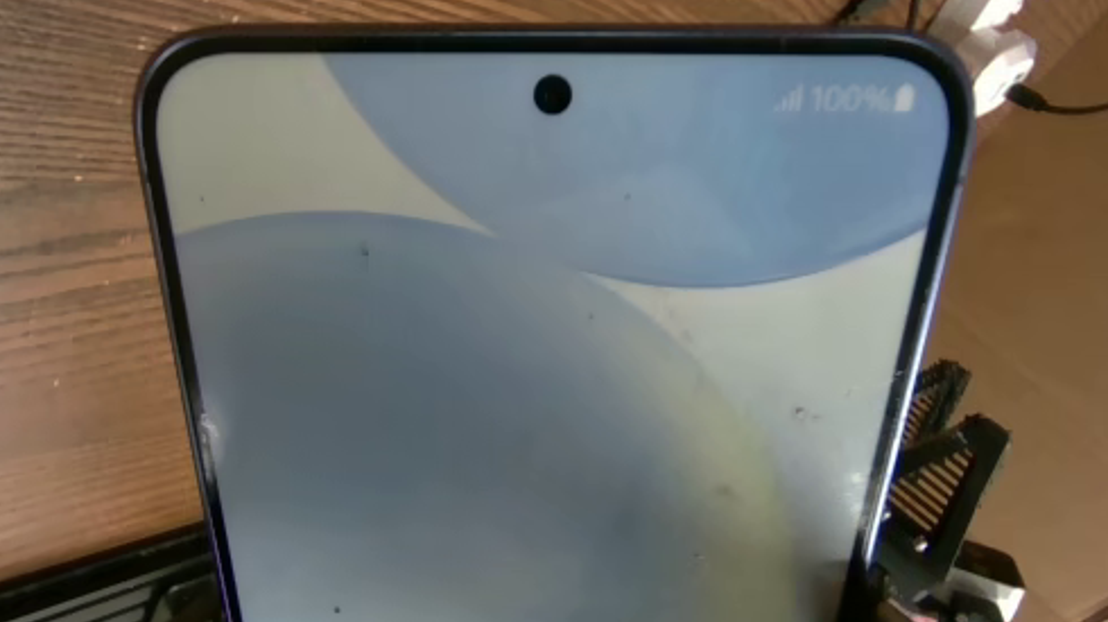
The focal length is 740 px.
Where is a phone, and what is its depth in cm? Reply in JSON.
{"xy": [548, 249], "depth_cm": 6.8}
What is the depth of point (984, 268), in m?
0.802
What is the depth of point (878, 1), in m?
0.401
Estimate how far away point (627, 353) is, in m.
0.072
